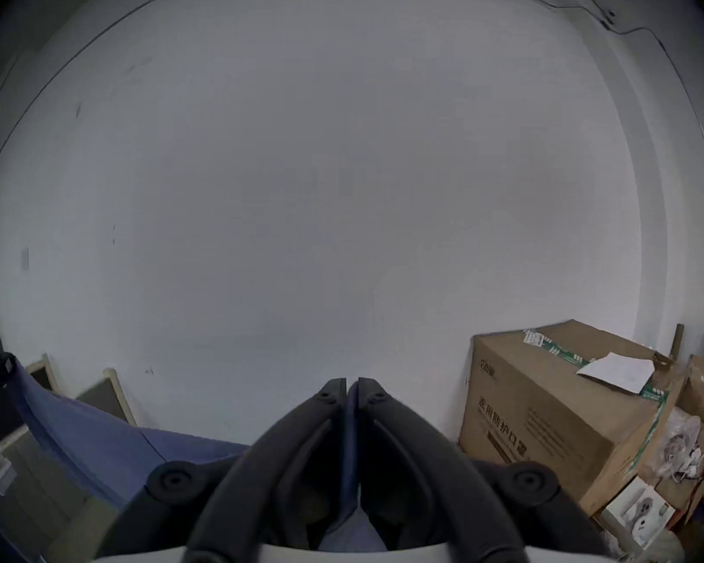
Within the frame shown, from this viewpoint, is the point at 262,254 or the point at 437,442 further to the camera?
the point at 262,254

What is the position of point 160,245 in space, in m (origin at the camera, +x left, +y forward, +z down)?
(0.661, 0.683, -0.125)

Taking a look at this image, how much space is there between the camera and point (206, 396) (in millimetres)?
760

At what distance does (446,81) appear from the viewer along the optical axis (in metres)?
0.624

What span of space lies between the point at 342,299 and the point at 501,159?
0.708 m

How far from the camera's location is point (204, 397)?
760mm

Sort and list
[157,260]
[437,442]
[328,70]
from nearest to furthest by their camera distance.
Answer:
[437,442] → [328,70] → [157,260]

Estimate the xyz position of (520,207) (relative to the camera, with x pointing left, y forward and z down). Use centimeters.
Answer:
(-57.2, 69.1, -25.1)

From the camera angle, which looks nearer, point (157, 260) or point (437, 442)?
point (437, 442)

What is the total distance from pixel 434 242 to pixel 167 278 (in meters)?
0.890

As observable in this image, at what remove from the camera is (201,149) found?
646 millimetres

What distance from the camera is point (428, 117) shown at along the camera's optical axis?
647 millimetres

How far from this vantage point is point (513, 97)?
622 millimetres

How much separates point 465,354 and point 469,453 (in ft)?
1.363

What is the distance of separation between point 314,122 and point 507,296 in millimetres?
849

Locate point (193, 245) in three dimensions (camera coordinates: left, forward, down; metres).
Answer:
(0.512, 0.690, -0.115)

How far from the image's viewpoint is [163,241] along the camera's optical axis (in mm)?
682

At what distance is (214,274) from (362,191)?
52.6cm

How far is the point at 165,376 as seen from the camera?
74.4cm

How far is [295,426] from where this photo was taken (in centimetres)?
7.1

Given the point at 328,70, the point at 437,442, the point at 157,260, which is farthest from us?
the point at 157,260

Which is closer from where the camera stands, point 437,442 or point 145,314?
point 437,442

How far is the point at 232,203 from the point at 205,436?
93.1 centimetres
